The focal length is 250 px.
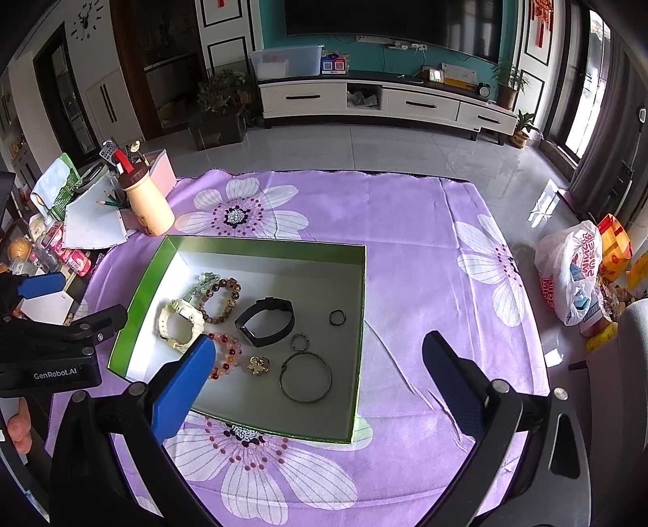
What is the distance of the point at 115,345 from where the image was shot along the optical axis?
20.6cm

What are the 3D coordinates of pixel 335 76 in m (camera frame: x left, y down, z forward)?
(-0.105, -1.277, 1.345)

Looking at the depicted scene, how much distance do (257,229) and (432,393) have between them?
353mm

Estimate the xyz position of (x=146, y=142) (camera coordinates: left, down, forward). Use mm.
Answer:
(1851, -1284, 1940)

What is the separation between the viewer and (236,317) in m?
0.31

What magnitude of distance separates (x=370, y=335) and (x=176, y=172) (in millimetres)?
1700

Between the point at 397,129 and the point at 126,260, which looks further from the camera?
the point at 397,129

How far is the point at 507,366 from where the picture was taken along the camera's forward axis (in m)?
0.24

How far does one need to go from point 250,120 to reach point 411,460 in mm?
2044

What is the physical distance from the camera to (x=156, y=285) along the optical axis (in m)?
0.29

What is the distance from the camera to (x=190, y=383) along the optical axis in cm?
8.3

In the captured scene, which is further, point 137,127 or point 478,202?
point 137,127

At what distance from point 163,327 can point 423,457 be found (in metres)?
0.36

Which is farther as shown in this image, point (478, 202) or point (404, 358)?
point (478, 202)

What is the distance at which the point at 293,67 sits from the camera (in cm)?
128.4

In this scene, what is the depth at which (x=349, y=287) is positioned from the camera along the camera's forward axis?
0.33 metres

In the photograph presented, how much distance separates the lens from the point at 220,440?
21.3 cm
